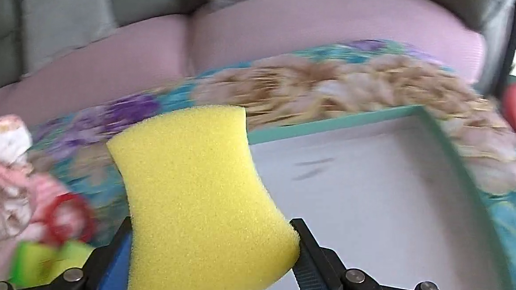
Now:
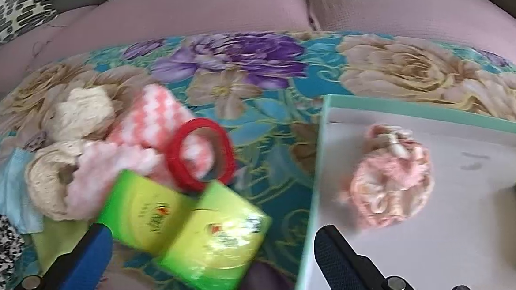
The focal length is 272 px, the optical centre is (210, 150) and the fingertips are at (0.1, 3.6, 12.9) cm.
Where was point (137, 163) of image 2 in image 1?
[29, 235]
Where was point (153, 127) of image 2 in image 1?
[38, 205]
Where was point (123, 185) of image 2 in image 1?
[21, 252]
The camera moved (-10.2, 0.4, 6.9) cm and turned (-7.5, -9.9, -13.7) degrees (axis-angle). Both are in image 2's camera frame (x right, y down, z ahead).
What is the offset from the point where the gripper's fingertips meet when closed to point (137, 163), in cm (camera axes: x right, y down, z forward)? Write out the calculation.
Match in image 1: (29, 235)
Lens distortion: too large to triangulate
Depth ≈ 18.8 cm
Right of the camera ≈ -5.2 cm
Down from the camera ≈ 1.0 cm
Offset = (right, down, depth) - fingertips = (-5.2, 1.0, 18.8) - (0.1, 3.6, 12.9) = (-5.3, -2.6, 5.9) cm
Is that point where the fingertips would close? no
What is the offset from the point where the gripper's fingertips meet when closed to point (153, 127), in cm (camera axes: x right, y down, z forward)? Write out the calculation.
Match in image 1: (38, 205)
Lens distortion: too large to triangulate
Depth ≈ 20.3 cm
Right of the camera = (x - centre x) × depth / focal length = (153 - 210) × 20.3 / 272 = -4.3 cm
Down from the camera = (y - centre y) × depth / focal length = (127 - 150) × 20.3 / 272 = -1.7 cm
Offset = (right, down, depth) - fingertips = (-4.3, -1.7, 20.3) - (0.1, 3.6, 12.9) = (-4.4, -5.3, 7.4) cm
Is that point where the fingertips would close? no
